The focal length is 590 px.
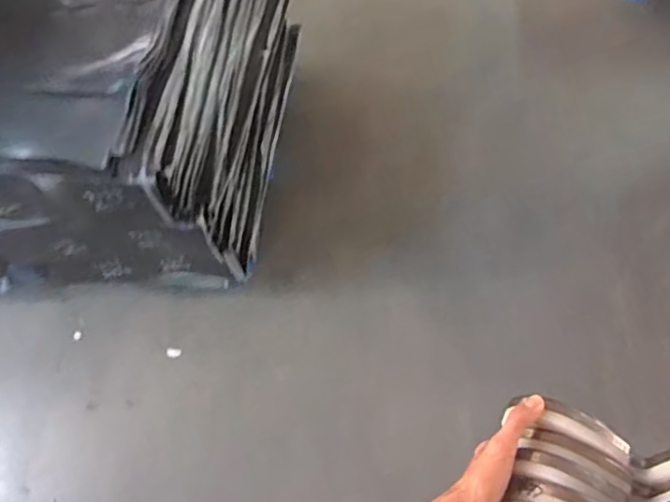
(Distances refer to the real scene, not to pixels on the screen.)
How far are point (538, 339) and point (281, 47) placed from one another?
3.910 ft

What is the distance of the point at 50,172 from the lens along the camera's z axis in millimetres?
1249

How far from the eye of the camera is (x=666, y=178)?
1697 mm

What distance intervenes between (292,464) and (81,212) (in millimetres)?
834

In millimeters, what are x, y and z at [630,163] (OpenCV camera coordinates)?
(905, -269, 1725)

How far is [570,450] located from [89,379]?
1.60 meters

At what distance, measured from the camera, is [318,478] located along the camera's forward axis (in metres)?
1.57

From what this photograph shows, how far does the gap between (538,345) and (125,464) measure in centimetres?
119.5

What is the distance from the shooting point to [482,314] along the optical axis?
1.65 meters

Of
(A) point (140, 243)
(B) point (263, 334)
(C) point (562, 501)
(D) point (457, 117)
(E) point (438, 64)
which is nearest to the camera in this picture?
(C) point (562, 501)

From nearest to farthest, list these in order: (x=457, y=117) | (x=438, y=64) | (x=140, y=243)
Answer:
(x=140, y=243) < (x=457, y=117) < (x=438, y=64)

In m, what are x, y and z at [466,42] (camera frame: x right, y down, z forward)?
(0.475, -0.740, 2.096)

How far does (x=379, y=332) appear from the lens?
65.50 inches

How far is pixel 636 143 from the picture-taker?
1.74m

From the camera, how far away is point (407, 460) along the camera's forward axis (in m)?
1.50

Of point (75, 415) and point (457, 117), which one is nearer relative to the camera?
point (75, 415)

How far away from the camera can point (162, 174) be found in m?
1.30

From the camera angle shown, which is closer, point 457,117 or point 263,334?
point 263,334

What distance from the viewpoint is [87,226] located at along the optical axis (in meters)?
1.50

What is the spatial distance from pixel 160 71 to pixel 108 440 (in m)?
1.03

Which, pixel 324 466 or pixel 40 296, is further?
pixel 40 296

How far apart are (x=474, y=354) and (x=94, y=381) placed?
1116 mm

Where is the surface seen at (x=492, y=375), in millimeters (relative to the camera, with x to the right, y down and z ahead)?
(440, 345, 1573)
